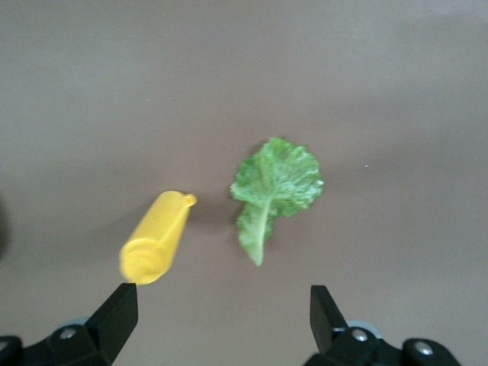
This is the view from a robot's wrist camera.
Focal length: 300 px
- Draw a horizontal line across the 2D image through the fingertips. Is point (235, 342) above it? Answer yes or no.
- No
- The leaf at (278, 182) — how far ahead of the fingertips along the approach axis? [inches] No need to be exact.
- 9 inches
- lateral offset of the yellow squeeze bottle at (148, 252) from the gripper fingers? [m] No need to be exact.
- 0.08 metres left
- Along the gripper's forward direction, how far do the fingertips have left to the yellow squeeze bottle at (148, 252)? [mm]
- 109 millimetres
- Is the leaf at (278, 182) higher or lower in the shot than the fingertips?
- Higher
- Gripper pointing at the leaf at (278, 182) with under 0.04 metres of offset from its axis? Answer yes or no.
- No
